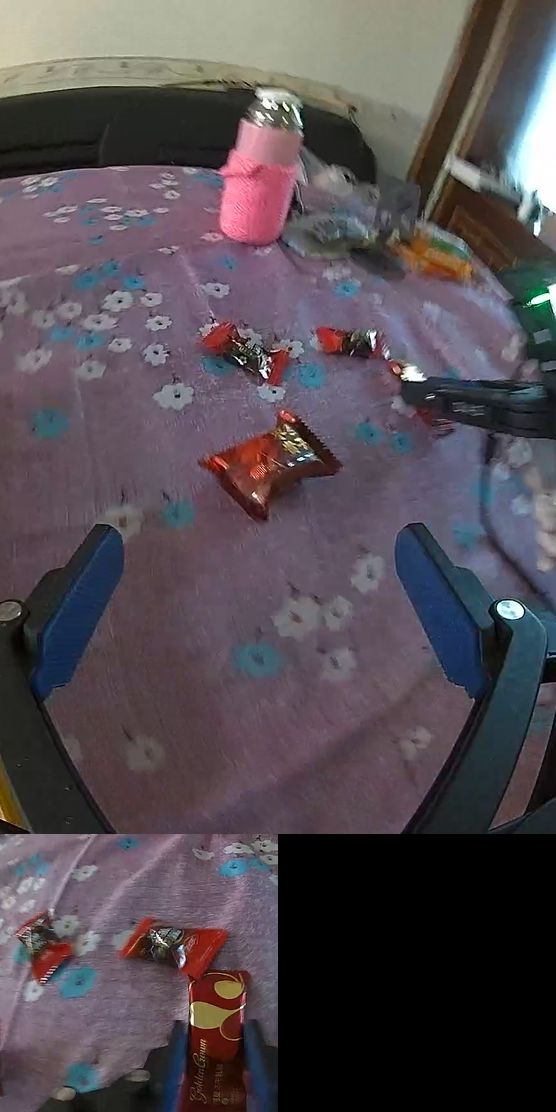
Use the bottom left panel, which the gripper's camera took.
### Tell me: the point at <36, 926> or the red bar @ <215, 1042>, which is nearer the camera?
the red bar @ <215, 1042>

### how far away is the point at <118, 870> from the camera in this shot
21.8 centimetres

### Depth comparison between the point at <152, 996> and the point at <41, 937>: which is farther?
the point at <41, 937>

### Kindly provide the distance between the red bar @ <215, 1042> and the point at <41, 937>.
14.8 centimetres

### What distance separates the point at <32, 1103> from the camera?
13.3 centimetres

